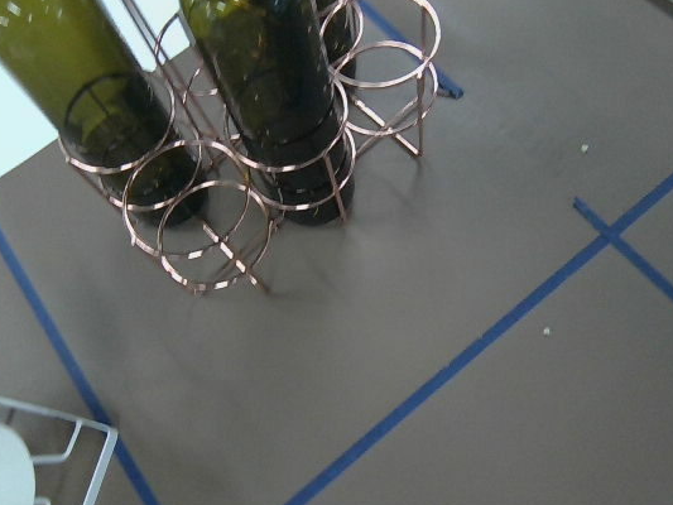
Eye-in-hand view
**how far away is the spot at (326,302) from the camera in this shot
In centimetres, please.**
47.4 cm

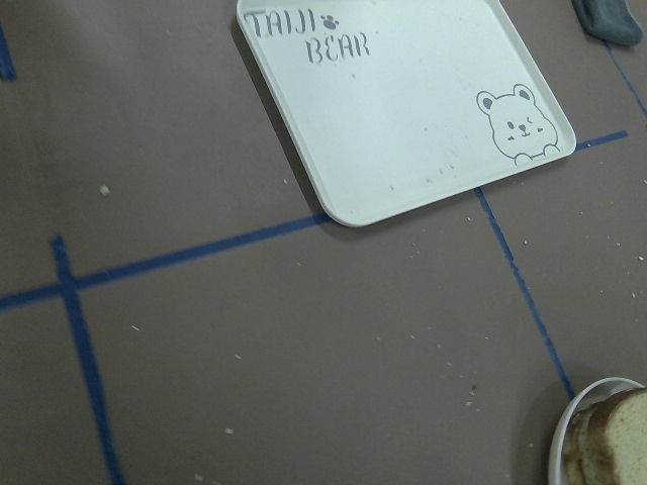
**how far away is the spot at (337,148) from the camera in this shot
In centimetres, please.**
44.7 cm

